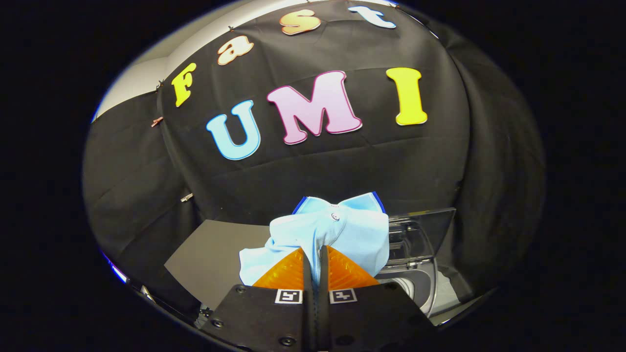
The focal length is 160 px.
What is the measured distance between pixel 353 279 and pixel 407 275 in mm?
446

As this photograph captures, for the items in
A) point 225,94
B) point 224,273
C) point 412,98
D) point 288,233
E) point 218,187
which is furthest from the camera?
point 218,187

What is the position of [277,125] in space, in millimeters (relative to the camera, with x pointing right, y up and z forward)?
(-186, 285, 680)

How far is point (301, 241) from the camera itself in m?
0.141

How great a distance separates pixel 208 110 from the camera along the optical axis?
2.173ft

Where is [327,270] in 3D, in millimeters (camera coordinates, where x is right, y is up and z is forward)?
(7, -75, 94)

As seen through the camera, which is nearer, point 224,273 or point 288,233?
point 288,233

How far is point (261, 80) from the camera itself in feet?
1.844

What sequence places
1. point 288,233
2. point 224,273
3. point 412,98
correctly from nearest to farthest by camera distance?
point 288,233
point 224,273
point 412,98

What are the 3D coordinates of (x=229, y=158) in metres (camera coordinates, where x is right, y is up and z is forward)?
(-0.518, 0.135, 0.813)

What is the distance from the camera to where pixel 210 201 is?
1.038 metres

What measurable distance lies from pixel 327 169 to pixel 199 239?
2.314 feet

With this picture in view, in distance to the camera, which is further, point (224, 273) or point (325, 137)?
point (325, 137)

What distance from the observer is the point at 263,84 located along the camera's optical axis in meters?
0.573

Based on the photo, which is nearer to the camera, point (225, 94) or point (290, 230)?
point (290, 230)

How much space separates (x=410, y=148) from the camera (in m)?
0.630

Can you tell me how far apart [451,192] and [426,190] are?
21.9 centimetres

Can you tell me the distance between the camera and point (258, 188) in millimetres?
893

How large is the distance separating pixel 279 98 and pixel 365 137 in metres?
0.436

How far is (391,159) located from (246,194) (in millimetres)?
864

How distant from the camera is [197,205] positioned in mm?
985

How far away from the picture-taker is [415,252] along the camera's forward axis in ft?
1.099

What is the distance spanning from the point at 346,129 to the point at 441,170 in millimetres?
578
